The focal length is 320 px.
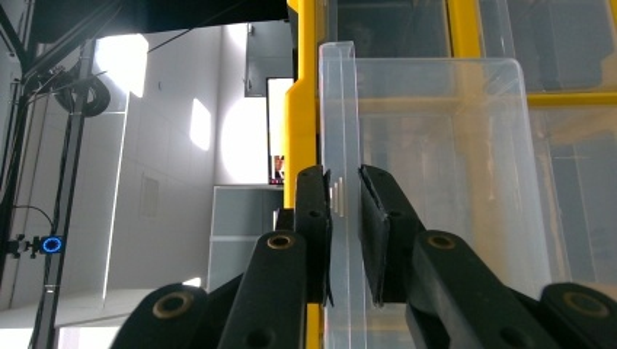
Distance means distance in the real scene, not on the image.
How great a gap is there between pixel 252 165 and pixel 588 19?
4000mm

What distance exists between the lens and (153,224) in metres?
2.918

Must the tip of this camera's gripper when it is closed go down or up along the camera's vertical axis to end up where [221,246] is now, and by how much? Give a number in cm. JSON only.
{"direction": "down", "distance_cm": 50.0}

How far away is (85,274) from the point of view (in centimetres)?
206.4

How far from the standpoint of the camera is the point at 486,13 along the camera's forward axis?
7.08 inches

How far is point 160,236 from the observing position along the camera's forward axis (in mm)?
3009

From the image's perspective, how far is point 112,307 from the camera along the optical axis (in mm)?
1754

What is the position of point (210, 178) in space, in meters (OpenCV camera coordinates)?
(-1.254, 0.044, 4.004)

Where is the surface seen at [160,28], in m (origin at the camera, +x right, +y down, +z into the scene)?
(-0.628, -0.620, 1.327)

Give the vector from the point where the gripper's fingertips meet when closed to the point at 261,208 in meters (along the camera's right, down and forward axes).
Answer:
(-0.339, 0.226, 2.061)

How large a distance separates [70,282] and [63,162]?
3.322 feet

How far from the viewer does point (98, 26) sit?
1.249 m

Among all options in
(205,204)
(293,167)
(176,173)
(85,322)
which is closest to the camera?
(293,167)

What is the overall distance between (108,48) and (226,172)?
2.296 metres

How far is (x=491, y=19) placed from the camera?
0.584ft

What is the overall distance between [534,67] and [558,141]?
0.152ft

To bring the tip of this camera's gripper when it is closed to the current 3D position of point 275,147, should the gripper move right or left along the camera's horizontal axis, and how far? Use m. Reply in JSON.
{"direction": "left", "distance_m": 0.203}

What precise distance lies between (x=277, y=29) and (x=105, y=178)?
3.022 m

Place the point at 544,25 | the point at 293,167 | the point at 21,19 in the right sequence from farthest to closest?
the point at 21,19 → the point at 544,25 → the point at 293,167

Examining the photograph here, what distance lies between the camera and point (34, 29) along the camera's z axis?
123.5 cm

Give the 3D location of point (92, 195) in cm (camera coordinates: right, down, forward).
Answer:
(-146.7, 14.1, 212.2)

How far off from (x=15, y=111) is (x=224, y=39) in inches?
138.79

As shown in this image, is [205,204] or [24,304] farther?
[205,204]

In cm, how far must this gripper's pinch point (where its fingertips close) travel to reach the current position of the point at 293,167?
5.8

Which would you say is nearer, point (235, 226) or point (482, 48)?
point (482, 48)

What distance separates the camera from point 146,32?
134.1 cm

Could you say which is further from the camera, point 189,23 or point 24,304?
point 24,304
